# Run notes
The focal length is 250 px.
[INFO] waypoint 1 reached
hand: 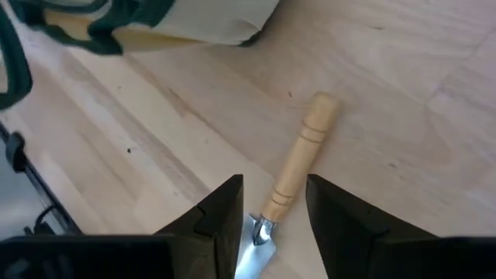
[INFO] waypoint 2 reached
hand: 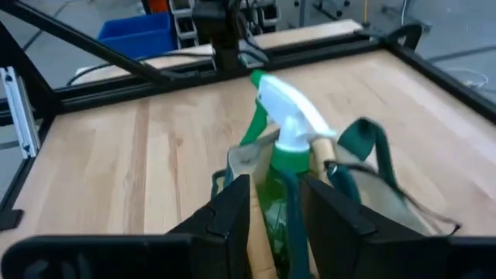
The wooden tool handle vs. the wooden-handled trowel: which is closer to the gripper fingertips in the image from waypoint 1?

the wooden tool handle

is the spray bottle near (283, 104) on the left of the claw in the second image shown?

no

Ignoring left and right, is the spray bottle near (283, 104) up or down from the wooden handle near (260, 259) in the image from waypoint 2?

up

